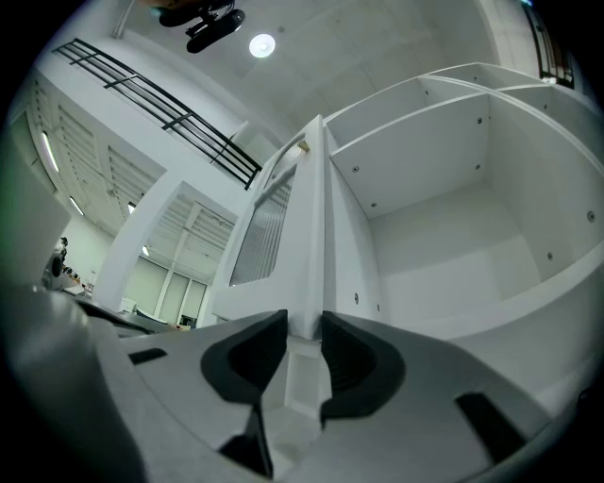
Distance from camera to the point at (381,231): does it exceed 51cm? True or false?
=> false
Which one is closer up, the point at (216,237) or the point at (406,248)?
=> point at (406,248)
Which is at less depth: the point at (400,184) or the point at (208,252)?
=> point at (400,184)
The point at (352,176) or the point at (364,291), farther from camera?
=> point at (352,176)
